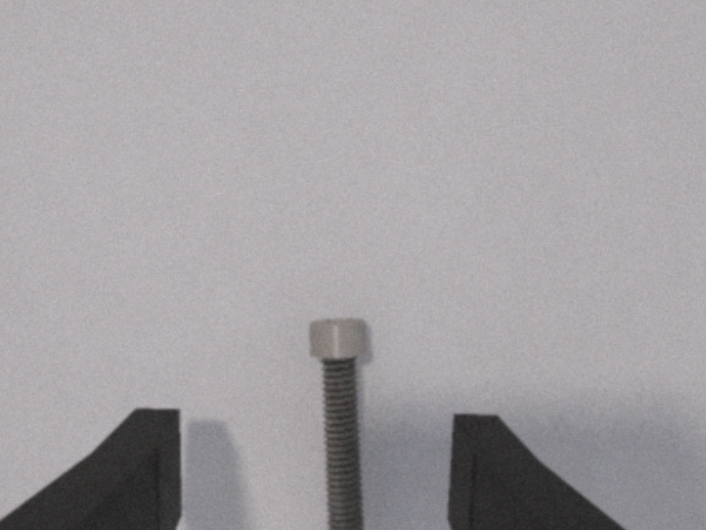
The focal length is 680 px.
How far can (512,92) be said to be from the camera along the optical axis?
149 millimetres

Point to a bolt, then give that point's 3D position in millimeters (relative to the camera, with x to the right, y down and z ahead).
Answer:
(341,431), at (-2, 35, 143)

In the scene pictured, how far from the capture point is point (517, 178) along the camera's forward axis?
149 millimetres

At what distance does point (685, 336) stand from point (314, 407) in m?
0.08

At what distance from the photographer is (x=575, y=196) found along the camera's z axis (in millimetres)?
148

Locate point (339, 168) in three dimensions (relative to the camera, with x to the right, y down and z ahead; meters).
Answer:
(-0.003, -0.022, 0.153)

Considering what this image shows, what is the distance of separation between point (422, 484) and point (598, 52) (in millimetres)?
100

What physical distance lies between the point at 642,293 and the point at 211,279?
3.70 inches

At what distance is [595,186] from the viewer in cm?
14.7

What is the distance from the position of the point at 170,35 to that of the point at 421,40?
0.06 metres

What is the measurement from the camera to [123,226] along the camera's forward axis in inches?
6.23

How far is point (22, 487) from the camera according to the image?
0.16 meters

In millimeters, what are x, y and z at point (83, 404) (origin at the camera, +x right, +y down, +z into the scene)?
(-64, 33, 159)

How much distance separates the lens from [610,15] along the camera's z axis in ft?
0.48

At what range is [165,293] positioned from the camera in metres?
0.16
